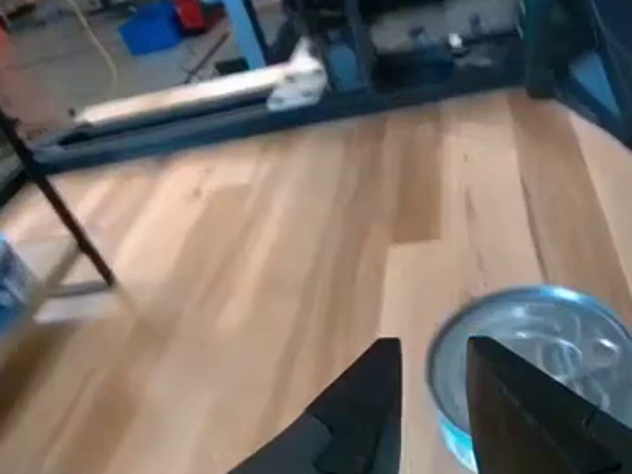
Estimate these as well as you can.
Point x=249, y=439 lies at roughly 28cm from the camera.
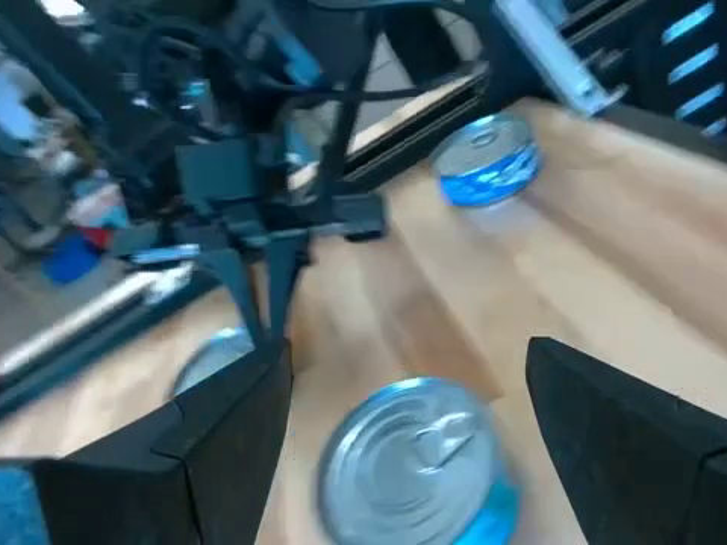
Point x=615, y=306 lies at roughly 25cm from the camera.
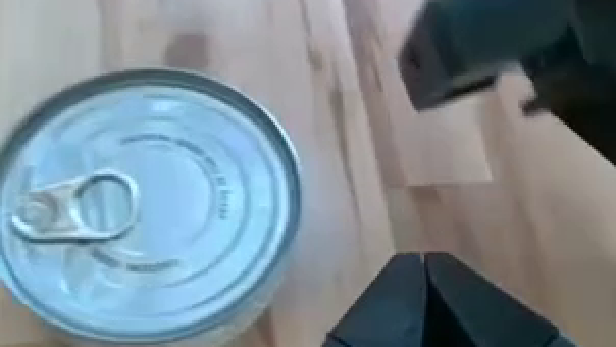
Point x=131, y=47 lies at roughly 26cm from the camera.
